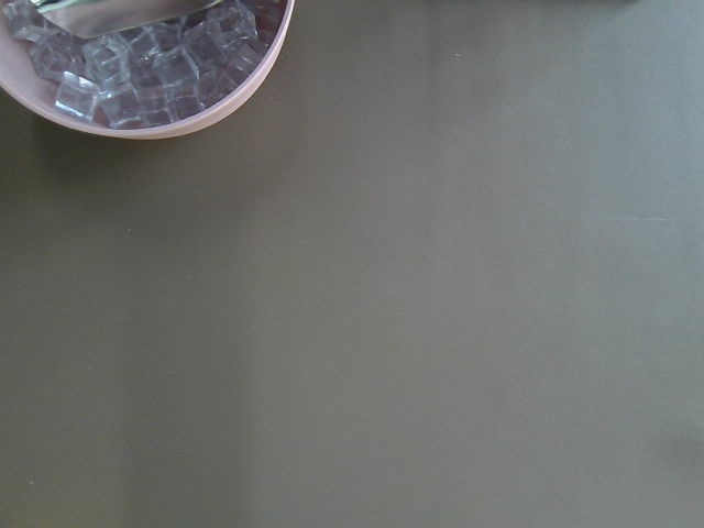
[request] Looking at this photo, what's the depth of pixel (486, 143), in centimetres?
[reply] approximately 40.1 centimetres
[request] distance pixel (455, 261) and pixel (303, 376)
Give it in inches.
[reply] approximately 5.9 inches
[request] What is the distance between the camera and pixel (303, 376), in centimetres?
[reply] approximately 39.1 centimetres
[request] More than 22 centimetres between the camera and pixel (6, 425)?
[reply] yep
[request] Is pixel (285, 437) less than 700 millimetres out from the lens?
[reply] yep
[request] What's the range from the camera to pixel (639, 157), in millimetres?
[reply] approximately 406 millimetres
